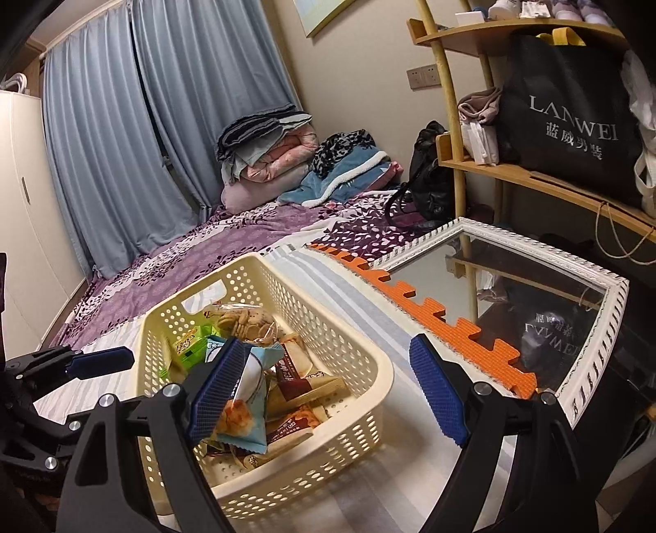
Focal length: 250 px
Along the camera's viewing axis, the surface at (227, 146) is 113.8cm out.
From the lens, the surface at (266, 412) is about 18.9cm away.
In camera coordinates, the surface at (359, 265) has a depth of 44.3cm.
